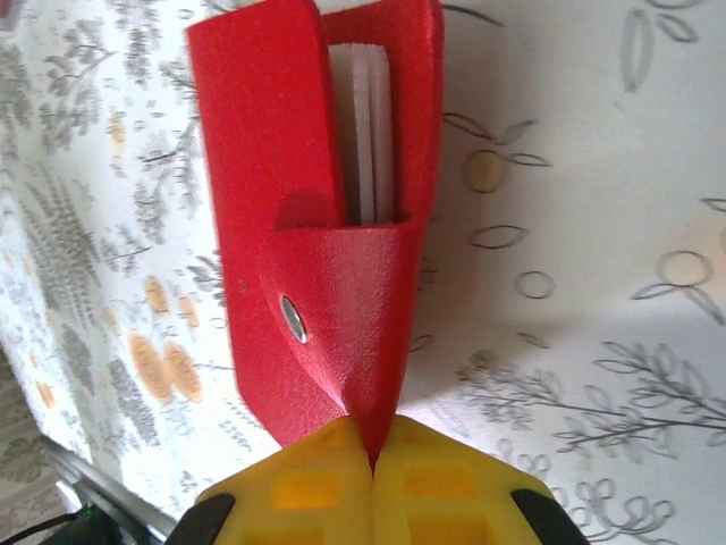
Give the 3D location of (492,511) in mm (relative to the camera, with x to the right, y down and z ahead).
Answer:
(17, 32, 58)

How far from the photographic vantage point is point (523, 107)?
7.2 centimetres

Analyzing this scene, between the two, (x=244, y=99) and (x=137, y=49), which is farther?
(x=137, y=49)

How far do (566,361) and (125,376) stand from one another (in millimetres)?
261

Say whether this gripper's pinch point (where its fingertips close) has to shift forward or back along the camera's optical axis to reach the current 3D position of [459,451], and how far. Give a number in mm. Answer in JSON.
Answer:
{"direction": "back", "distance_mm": 19}

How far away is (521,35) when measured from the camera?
69 millimetres

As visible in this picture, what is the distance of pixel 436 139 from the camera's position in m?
0.071

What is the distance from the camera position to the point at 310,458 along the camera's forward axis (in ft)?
0.241

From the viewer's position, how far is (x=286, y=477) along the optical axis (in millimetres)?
70

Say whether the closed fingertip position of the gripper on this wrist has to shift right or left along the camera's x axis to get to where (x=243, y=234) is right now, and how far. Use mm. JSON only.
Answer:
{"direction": "left", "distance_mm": 32}

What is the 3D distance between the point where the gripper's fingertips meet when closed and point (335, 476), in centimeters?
2.5

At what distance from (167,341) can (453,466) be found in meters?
0.170

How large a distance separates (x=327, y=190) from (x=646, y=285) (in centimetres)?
5.4

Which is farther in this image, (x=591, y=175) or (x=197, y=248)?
(x=197, y=248)

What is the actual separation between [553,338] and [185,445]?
0.706 ft

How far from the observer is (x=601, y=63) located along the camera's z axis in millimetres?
64

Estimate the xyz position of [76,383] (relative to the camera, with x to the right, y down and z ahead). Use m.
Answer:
(-0.236, 0.090, 0.357)

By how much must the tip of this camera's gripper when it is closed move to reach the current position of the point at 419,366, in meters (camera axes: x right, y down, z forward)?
(0.011, -0.013, 0.012)

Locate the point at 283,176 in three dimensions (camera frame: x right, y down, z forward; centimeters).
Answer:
(-1.7, -1.9, 8.9)

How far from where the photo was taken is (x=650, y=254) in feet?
0.222

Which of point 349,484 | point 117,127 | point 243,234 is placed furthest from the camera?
point 117,127

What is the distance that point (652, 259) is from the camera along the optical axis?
0.068 meters

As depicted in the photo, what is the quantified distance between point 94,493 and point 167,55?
48.6 centimetres

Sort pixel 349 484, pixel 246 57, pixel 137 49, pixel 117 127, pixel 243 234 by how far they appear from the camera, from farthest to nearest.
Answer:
pixel 117 127 → pixel 137 49 → pixel 243 234 → pixel 246 57 → pixel 349 484

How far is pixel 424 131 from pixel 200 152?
0.092 m

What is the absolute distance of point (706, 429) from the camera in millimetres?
70

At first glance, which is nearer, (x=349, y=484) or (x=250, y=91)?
(x=349, y=484)
